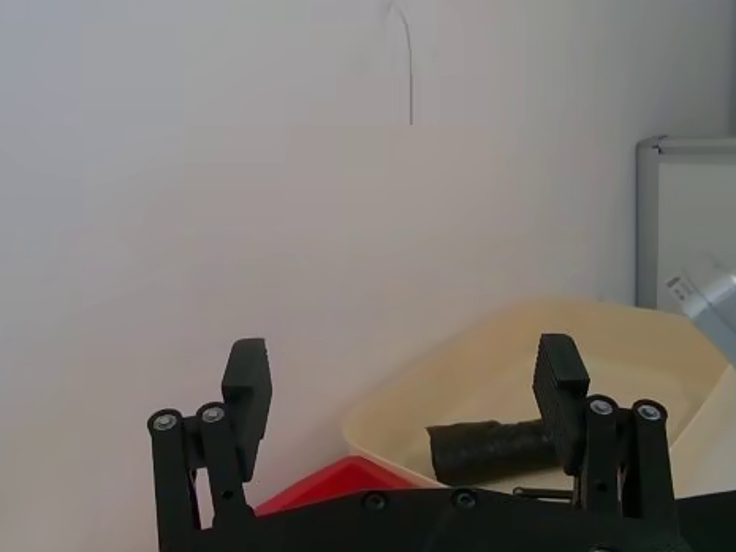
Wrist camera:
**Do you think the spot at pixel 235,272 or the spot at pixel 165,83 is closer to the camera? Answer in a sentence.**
Between the spot at pixel 235,272 and the spot at pixel 165,83, the lens is nearest to the spot at pixel 165,83.

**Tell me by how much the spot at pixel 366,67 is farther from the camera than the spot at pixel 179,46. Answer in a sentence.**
The depth of the spot at pixel 366,67 exceeds that of the spot at pixel 179,46 by 12.1 cm.

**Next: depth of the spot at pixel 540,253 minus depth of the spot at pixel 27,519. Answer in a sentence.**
The depth gap between the spot at pixel 27,519 and the farther spot at pixel 540,253 is 39.2 cm.

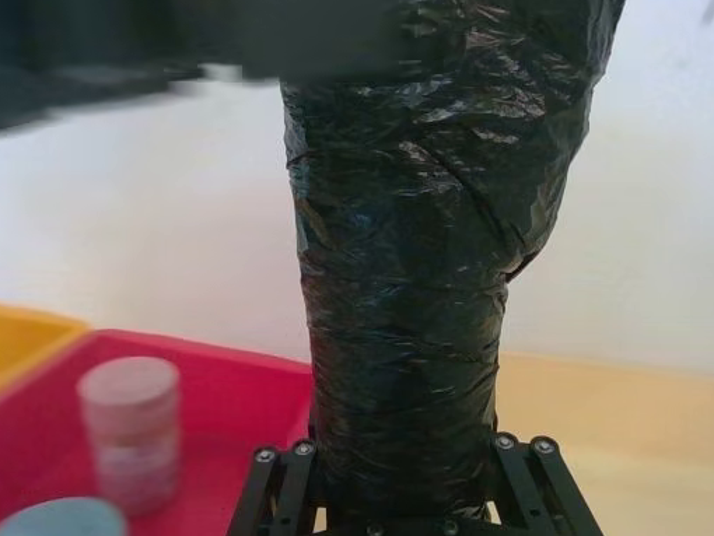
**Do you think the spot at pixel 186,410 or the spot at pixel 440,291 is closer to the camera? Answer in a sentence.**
Between the spot at pixel 186,410 and the spot at pixel 440,291, the lens is nearest to the spot at pixel 440,291.

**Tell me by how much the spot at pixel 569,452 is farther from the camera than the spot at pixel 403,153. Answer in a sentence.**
The depth of the spot at pixel 569,452 exceeds that of the spot at pixel 403,153 by 29.5 cm.

